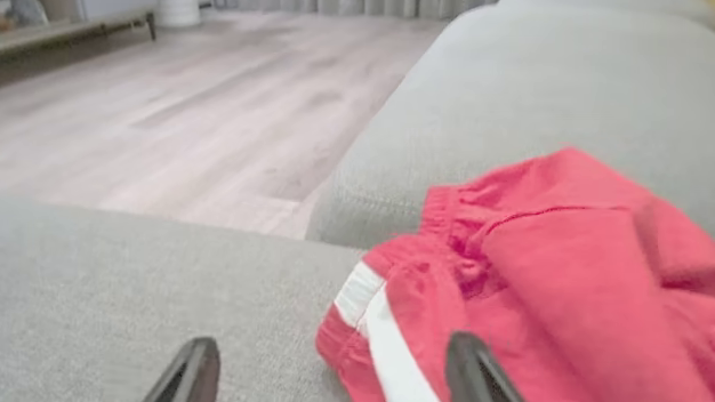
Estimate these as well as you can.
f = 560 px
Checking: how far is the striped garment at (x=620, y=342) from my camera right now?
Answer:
149 mm
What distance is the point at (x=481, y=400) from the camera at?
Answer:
85 mm
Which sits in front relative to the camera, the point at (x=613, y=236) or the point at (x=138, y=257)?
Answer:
The point at (x=613, y=236)
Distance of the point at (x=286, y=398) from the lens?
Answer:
205 mm
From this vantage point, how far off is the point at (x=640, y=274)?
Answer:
166 mm
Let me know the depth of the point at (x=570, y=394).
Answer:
163 mm
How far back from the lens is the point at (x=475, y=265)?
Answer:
251 mm
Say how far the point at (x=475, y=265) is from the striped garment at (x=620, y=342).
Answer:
104 mm
